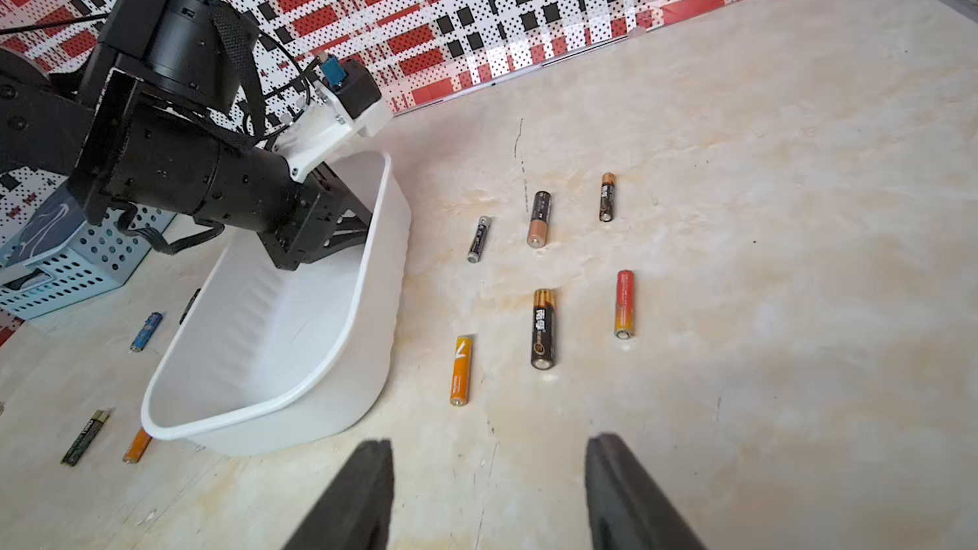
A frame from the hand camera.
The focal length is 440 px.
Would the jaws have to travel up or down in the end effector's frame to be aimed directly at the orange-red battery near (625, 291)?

down

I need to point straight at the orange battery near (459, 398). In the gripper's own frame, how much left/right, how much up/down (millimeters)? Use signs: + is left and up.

16, -123

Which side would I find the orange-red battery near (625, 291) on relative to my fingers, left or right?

right

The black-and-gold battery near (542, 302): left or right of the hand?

right

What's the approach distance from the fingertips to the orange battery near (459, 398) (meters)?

0.135

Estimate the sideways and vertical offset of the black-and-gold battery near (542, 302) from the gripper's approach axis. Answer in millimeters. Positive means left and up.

-37, -87

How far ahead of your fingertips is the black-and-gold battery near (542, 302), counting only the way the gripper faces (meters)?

0.177

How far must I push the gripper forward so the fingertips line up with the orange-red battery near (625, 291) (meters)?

0.167

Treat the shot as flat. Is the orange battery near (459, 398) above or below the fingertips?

above

